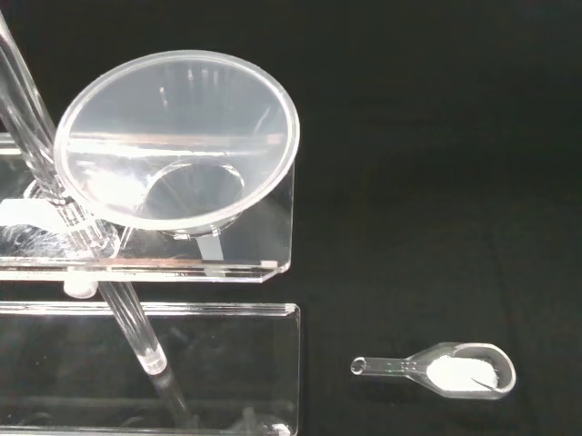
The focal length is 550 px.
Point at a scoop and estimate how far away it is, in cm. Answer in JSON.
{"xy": [456, 370], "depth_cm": 37.3}
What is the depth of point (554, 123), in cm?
53.6
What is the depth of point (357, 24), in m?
0.643
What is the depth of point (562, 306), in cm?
41.4
